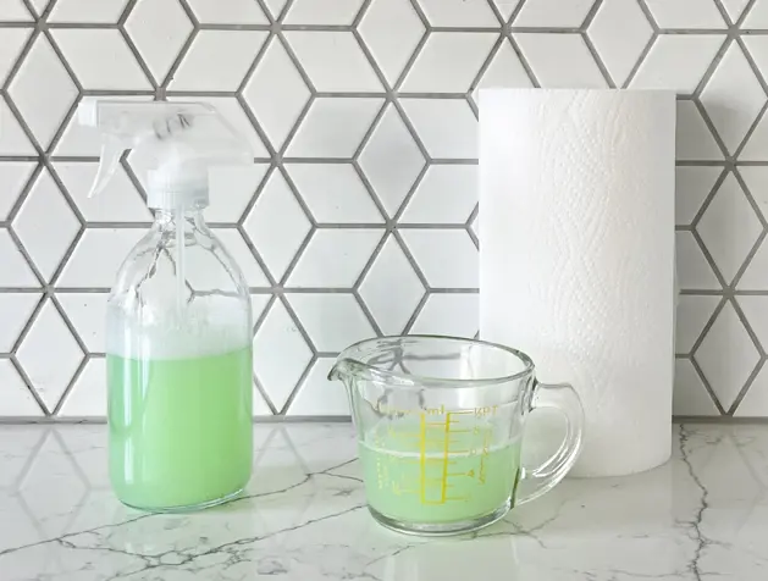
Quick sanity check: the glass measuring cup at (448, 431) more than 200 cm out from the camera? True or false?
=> false
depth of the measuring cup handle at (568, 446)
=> 92.9 cm
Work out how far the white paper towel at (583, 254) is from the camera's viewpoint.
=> 95.2 cm
